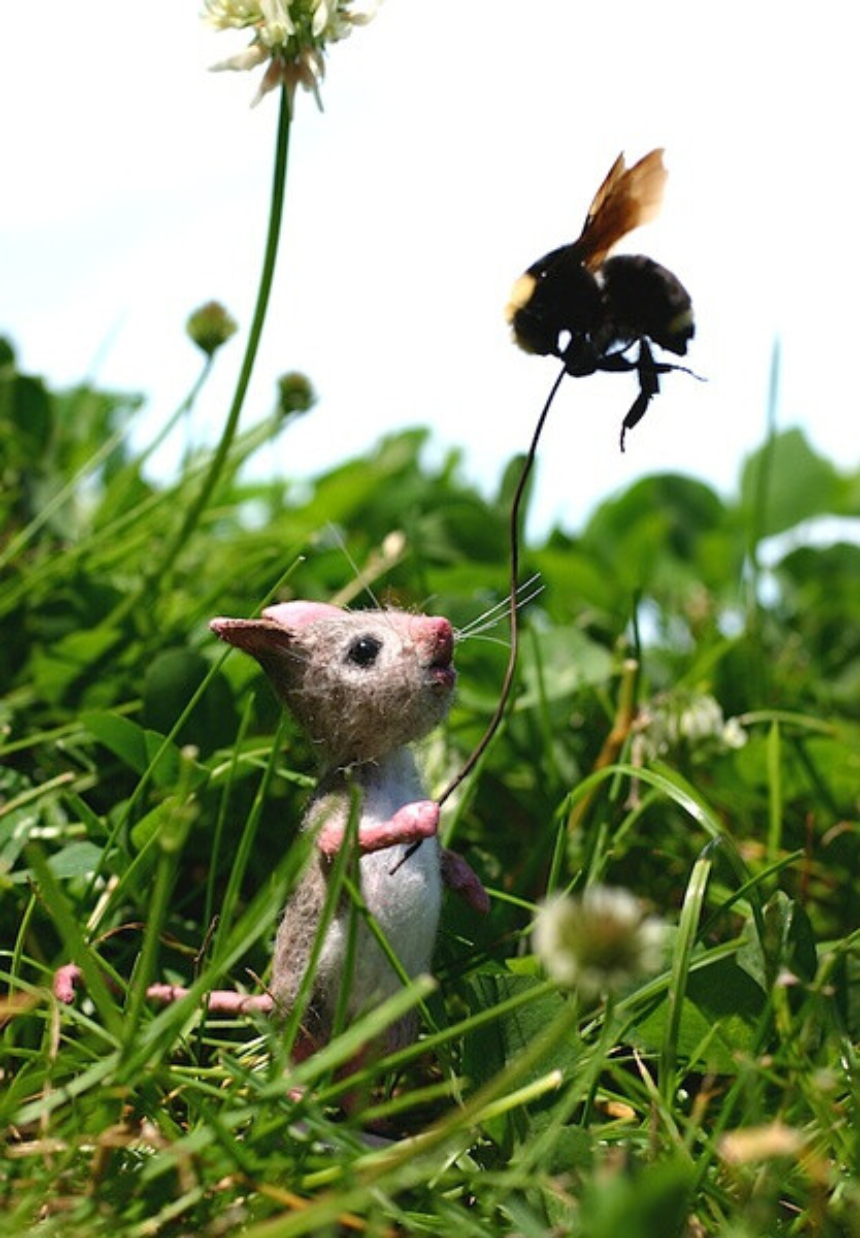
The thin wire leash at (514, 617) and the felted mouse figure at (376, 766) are 2.1 cm apart.
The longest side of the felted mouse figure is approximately 4.5 cm.
